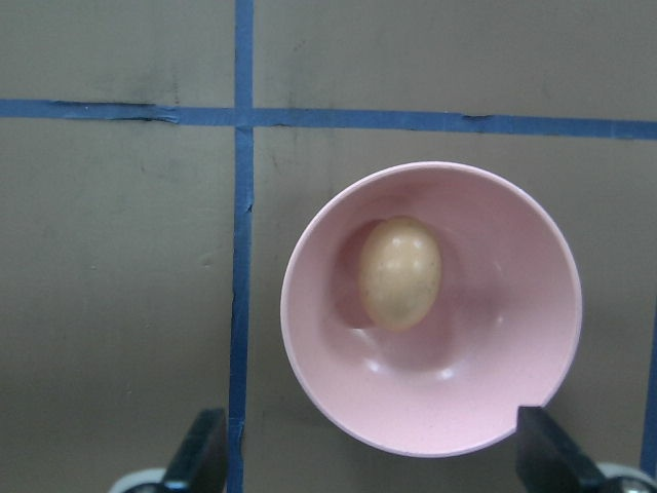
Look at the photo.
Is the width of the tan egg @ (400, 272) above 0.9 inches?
Yes.
